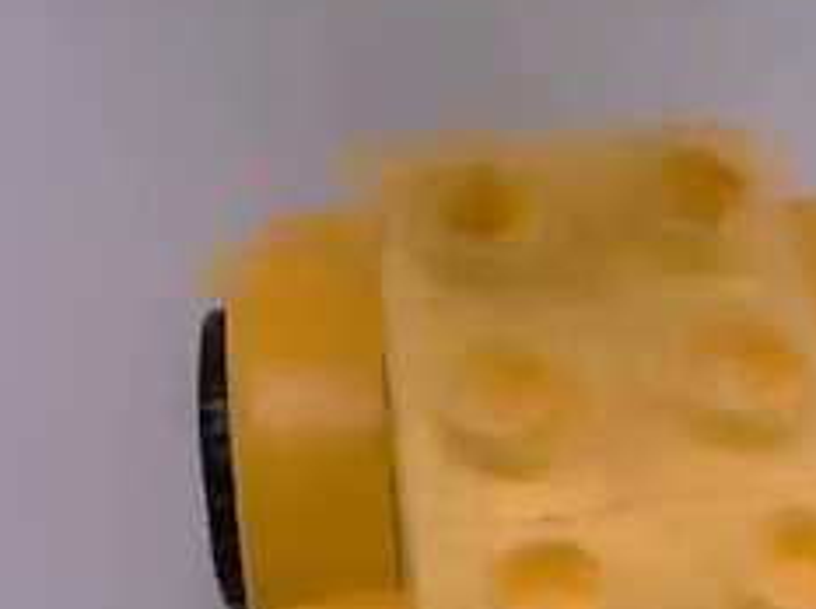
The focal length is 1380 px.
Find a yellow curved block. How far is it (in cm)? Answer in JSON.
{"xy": [313, 467], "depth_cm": 9.2}
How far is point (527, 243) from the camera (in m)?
0.100
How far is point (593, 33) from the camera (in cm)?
18.1
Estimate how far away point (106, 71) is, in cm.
17.2
